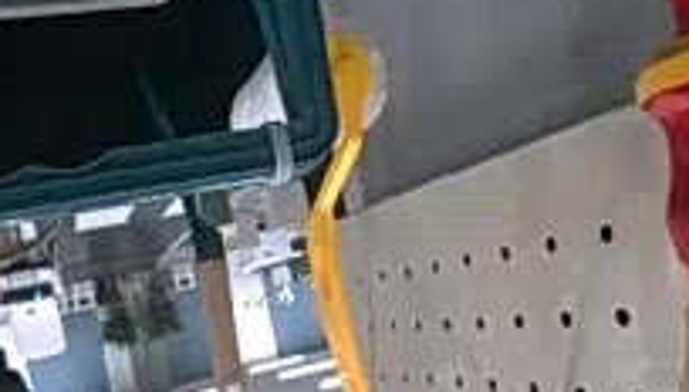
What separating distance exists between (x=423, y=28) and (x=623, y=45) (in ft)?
0.488

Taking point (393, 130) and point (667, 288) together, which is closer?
point (667, 288)

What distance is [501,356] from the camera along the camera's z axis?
1.046ft

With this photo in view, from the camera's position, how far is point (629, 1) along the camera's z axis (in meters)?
0.275

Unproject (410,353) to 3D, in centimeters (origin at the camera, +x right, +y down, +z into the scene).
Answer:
(3.5, 8.6, 39.5)

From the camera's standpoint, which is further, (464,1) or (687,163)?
(464,1)

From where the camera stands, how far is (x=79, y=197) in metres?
0.178

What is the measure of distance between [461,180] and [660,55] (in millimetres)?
207

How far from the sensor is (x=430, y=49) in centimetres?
40.6

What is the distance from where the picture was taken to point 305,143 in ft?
0.652

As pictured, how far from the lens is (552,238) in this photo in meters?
0.282

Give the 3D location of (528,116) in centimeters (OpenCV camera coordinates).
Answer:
(8.1, -3.4, 33.4)

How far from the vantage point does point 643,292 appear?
9.51 inches

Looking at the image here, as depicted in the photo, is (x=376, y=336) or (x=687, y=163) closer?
(x=687, y=163)

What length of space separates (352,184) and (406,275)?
0.137 m

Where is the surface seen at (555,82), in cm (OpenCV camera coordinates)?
(8.7, -4.6, 31.5)

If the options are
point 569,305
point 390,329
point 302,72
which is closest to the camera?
point 302,72

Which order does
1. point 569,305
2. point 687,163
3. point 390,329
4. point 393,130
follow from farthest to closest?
point 393,130 → point 390,329 → point 569,305 → point 687,163

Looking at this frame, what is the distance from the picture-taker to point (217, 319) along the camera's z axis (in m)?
0.429

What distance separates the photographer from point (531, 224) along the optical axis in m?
0.290

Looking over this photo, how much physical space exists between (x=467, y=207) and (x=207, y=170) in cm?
16.5

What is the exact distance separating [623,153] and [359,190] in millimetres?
279

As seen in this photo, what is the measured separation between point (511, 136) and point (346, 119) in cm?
13.0
